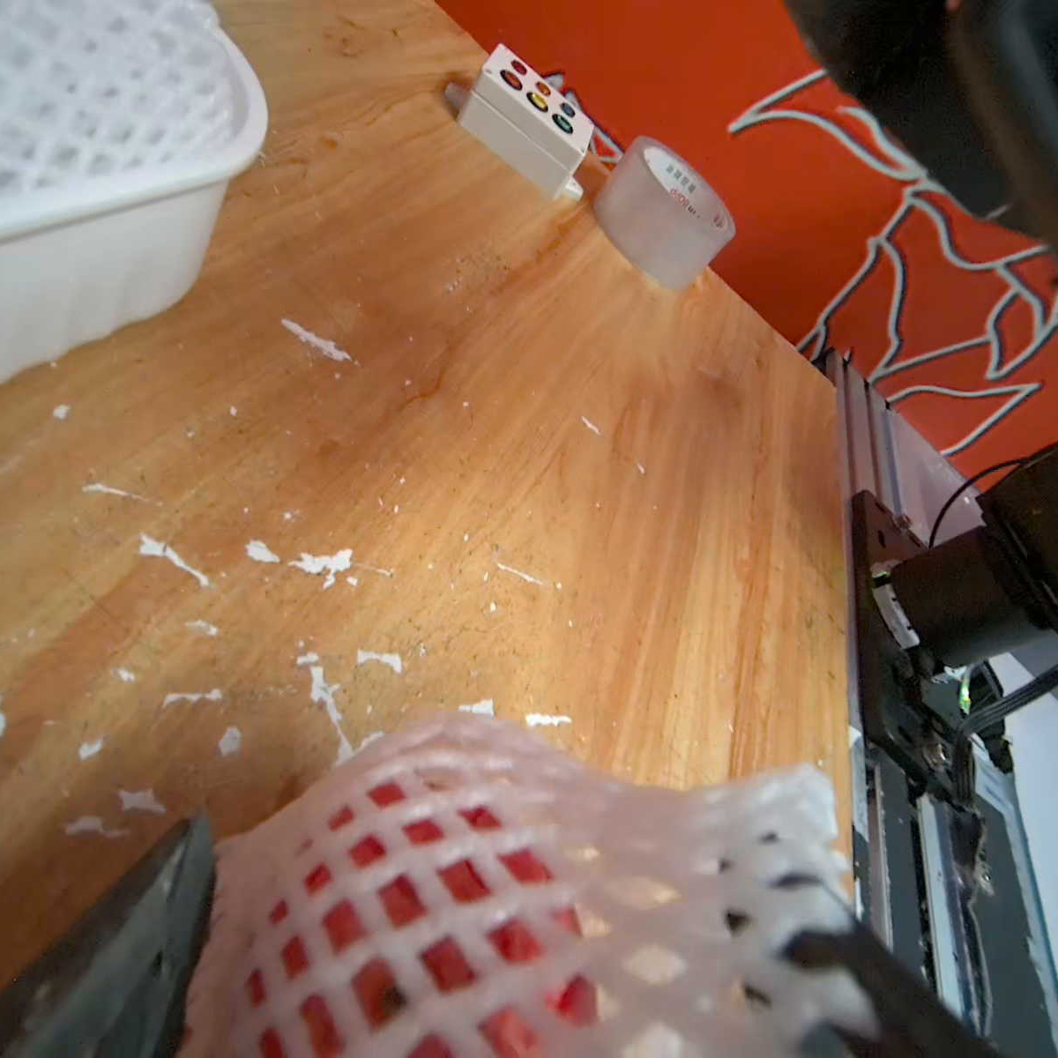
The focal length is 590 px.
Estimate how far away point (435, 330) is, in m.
0.273
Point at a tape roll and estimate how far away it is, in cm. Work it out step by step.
Pixel: (666, 218)
Opposite edges: (613, 172), (712, 259)
Size in the image = sqrt((712 - 613)**2 + (259 - 172)**2) = 132 px
True size ~ 9.1 cm
Distance = focal length * true size / size in the image = 590 * 9.1 / 132 = 40.7 cm
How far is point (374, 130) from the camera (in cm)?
33.3
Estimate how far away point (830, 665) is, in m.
0.305
